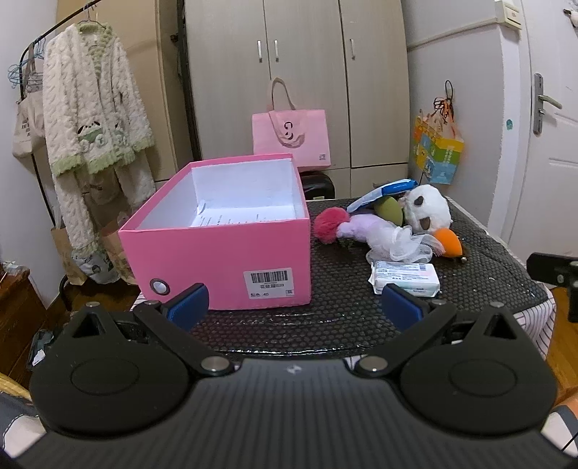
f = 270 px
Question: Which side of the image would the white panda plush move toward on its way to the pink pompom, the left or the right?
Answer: Left.

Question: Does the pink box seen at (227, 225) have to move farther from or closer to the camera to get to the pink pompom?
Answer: Farther.

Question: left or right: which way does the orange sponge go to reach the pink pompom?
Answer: Left.

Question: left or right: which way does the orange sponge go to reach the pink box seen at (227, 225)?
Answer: Left.

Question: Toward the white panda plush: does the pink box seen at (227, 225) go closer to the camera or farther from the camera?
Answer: Farther.

